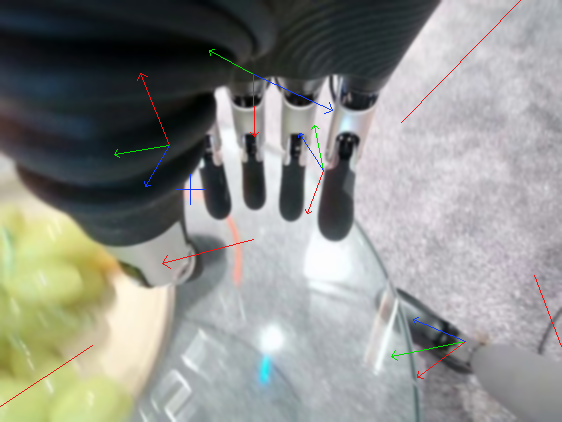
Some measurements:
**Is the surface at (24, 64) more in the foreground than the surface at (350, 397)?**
Yes.

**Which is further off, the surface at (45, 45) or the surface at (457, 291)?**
The surface at (457, 291).

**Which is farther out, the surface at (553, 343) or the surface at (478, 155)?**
The surface at (478, 155).

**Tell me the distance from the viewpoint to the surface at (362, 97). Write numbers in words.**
Ten centimetres.

